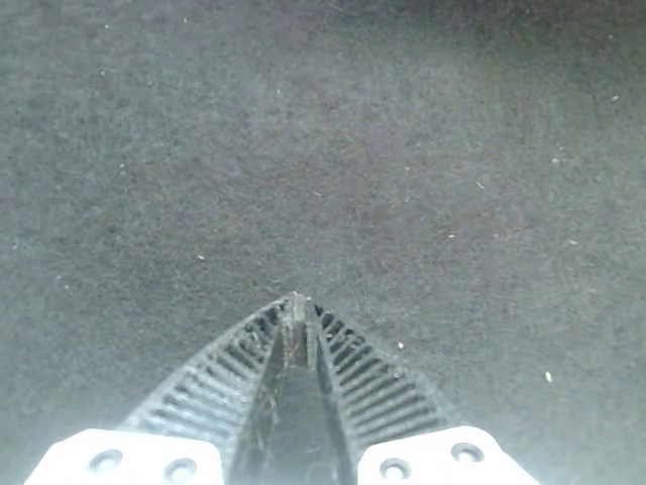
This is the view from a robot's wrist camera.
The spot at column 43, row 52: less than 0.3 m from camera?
Yes.
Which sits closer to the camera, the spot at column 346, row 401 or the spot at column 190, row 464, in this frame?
The spot at column 190, row 464.
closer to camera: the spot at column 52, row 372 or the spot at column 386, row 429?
The spot at column 386, row 429.
